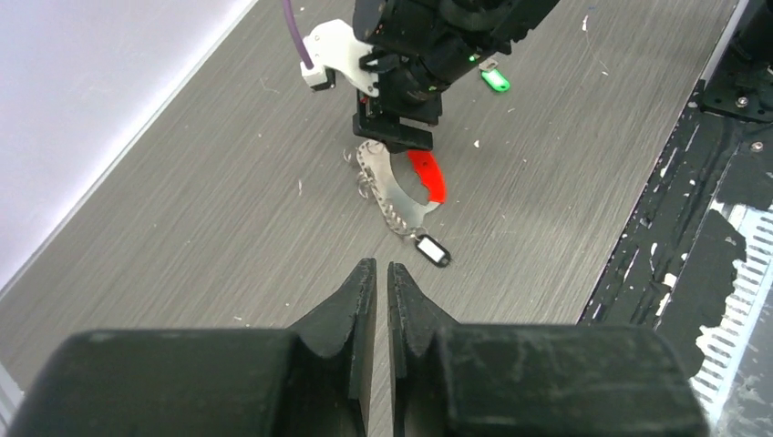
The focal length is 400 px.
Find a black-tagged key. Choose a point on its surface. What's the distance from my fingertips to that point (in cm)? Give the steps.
Where the fingertips would meet: pixel (379, 268), depth ≈ 14.9 cm
Black-tagged key: pixel (430, 249), depth ≈ 45.5 cm
Ahead = object depth - fingertip depth = 45.5 - 14.9 = 30.6 cm
Right of the fingertips ≈ 5.4 cm
Down from the fingertips ≈ 1.6 cm
Straight-line distance = √(ahead² + right² + down²) = √(30.6² + 5.4² + 1.6²) = 31.1 cm
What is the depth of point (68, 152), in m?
0.617
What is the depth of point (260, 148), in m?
0.582
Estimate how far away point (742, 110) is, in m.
0.425
